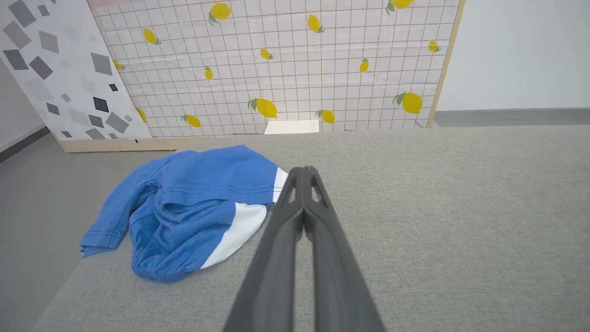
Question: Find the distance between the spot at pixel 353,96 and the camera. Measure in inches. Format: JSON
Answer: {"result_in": 35.6}

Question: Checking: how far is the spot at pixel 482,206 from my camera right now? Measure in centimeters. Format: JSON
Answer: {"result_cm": 26.9}

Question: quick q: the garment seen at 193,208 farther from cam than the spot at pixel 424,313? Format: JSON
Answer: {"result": true}

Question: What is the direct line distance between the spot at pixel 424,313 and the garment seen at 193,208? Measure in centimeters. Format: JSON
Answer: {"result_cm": 25.2}

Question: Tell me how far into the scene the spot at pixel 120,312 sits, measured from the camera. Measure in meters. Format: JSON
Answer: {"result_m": 0.217}

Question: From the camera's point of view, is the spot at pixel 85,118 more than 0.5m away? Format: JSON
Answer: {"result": true}

